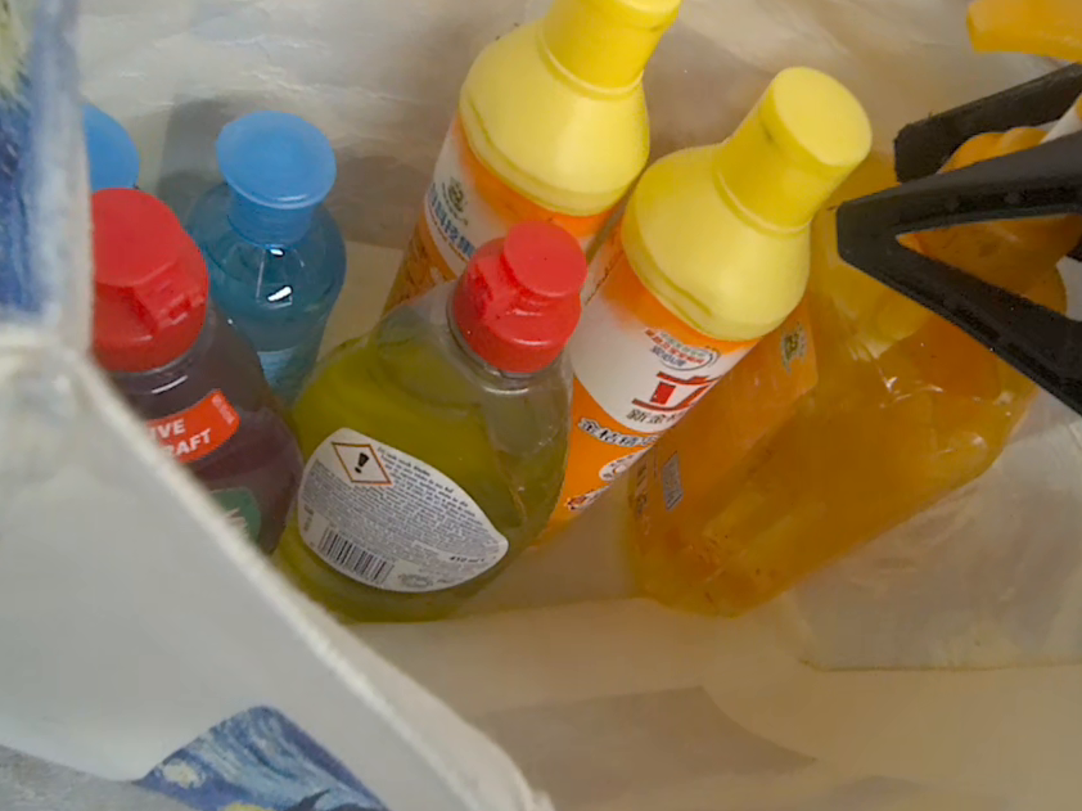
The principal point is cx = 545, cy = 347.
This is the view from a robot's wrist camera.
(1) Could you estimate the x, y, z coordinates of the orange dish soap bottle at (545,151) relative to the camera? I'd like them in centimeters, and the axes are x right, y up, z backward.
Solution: [0.3, 5.3, -22.2]
